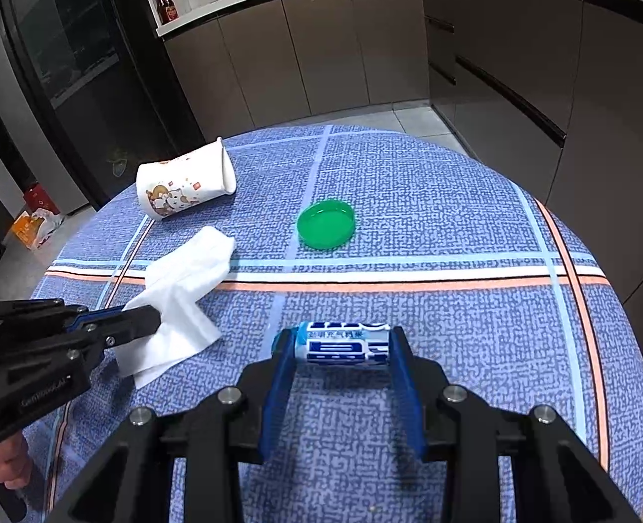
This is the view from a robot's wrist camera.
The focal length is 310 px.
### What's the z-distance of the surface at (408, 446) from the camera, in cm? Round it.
11

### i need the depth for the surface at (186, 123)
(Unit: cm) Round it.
140

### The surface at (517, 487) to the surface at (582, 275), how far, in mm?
135

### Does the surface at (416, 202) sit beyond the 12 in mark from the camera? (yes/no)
no

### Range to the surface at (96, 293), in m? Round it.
0.22

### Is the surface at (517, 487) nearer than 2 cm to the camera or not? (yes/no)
no

